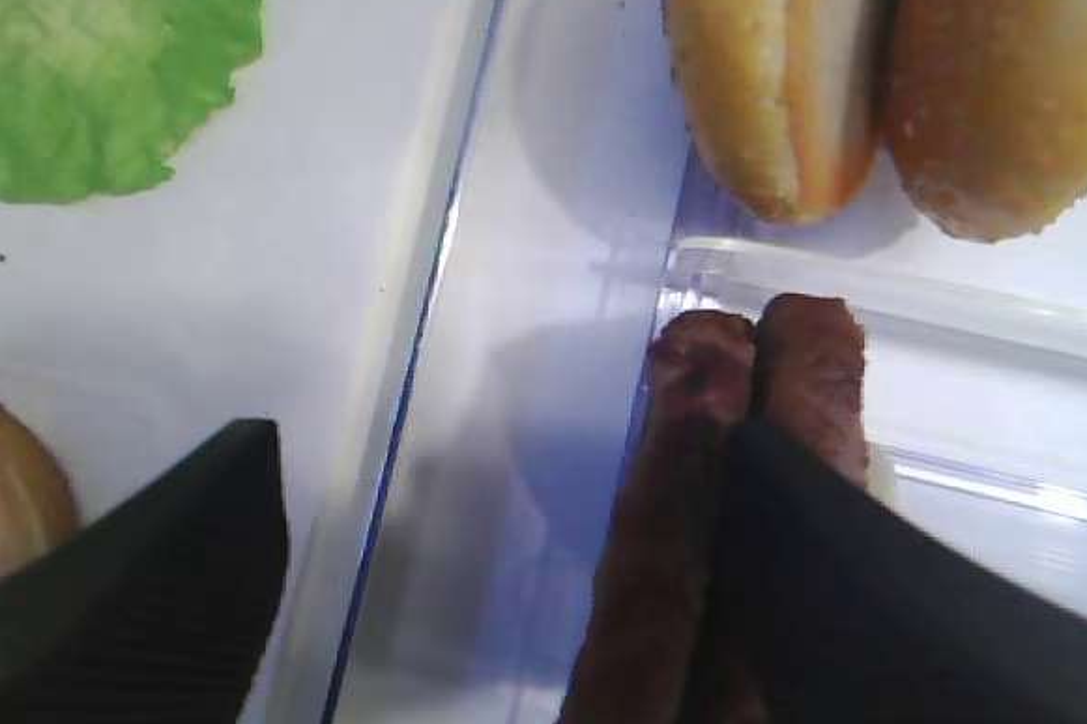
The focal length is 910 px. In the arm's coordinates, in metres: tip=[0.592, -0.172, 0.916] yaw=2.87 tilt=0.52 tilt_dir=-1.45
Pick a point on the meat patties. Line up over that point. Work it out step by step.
Meat patties: pixel (700, 515)
Spot straight below the gripper: (594, 422)
Offset right in the picture ~ 0.026 m
Offset up in the picture ~ -0.007 m
Picture right, in the arm's axes = (cos(yaw), sin(yaw)) = (cos(2.87), sin(2.87)) = (-0.963, 0.268)
Picture up, in the arm's axes = (-sin(yaw), cos(yaw)) = (-0.268, -0.963)
Move = offset right * picture right + offset up * picture up = 0.026 * (-0.963, 0.268) + (-0.007) * (-0.268, -0.963) = (-0.023, 0.014) m
Goal = tip + move = (0.592, -0.172) + (-0.023, 0.014) = (0.569, -0.158) m
Length of the move = sqrt((-0.023)**2 + 0.014**2) = 0.027 m
Lined up before moving (within 0.02 m)? 0.027 >= 0.02, so no
